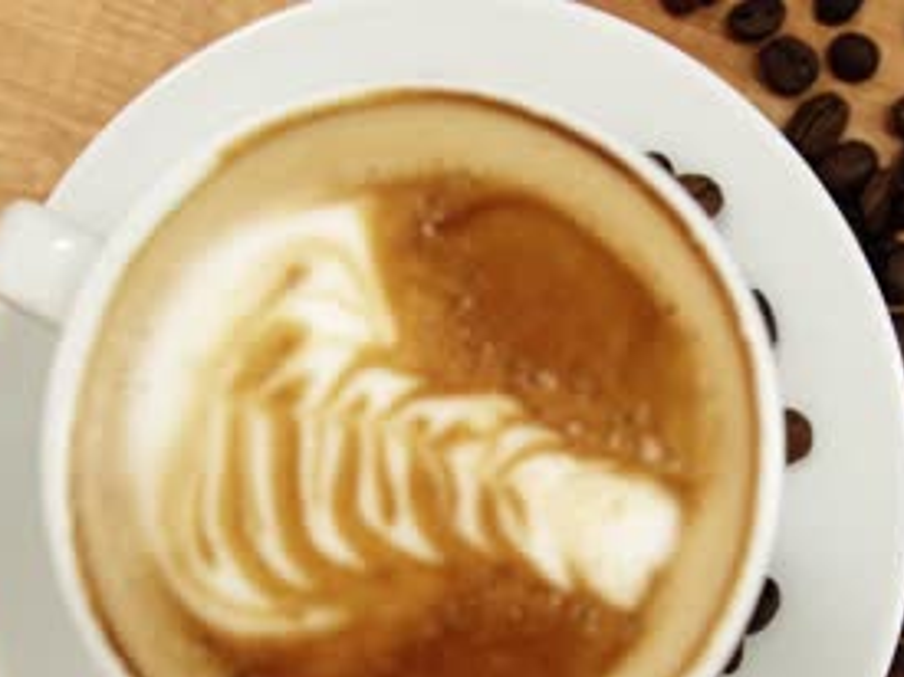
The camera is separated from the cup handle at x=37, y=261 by 33 centimeters.
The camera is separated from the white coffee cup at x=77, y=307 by 33 centimeters.
